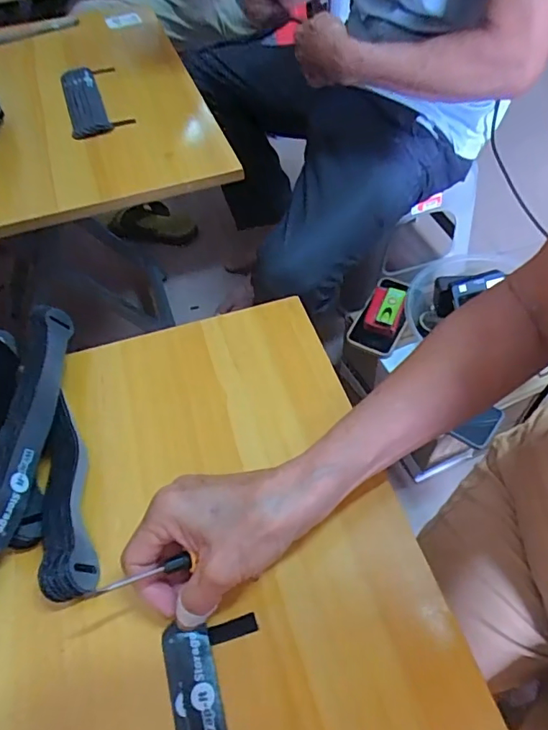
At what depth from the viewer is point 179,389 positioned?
411mm

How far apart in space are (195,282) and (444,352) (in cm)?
94.3

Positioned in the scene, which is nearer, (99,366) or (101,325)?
(99,366)

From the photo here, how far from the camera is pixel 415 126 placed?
78.3cm

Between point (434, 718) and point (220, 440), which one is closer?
point (434, 718)

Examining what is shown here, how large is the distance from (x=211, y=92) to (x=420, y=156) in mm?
498

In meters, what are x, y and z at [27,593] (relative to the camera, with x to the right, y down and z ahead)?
(-0.158, 0.146, 0.318)

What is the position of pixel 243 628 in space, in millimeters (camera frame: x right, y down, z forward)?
(-18, 159, 299)

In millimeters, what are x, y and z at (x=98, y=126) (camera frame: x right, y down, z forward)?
(-227, -309, 641)

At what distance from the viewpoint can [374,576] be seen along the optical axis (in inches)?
12.30

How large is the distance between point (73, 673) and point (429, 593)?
217mm

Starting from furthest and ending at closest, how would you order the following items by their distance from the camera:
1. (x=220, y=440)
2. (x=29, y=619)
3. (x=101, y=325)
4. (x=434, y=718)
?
(x=101, y=325) → (x=220, y=440) → (x=29, y=619) → (x=434, y=718)

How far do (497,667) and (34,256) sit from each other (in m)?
1.03

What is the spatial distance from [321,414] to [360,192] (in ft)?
1.54

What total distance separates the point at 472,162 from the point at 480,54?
282 millimetres

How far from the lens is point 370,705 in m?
0.28

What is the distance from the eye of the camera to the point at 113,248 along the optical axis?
108.0 centimetres

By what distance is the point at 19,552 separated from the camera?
331 mm

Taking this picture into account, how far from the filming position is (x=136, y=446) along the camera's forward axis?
1.243ft

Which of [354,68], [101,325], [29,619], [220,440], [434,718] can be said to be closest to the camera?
[434,718]

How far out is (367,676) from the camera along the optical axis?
289 mm

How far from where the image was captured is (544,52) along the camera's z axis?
2.026ft

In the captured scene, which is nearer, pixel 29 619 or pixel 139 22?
pixel 29 619
